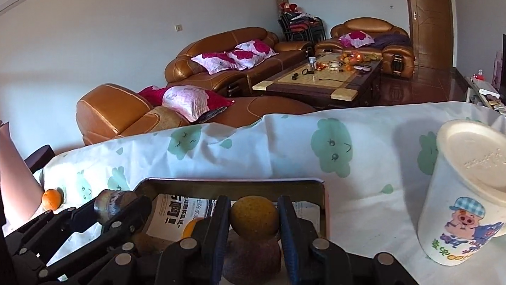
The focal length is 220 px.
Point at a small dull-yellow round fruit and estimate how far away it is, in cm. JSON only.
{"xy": [254, 215], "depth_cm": 10.9}
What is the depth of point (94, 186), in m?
0.275
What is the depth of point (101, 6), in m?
1.598
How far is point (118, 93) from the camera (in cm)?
112.6
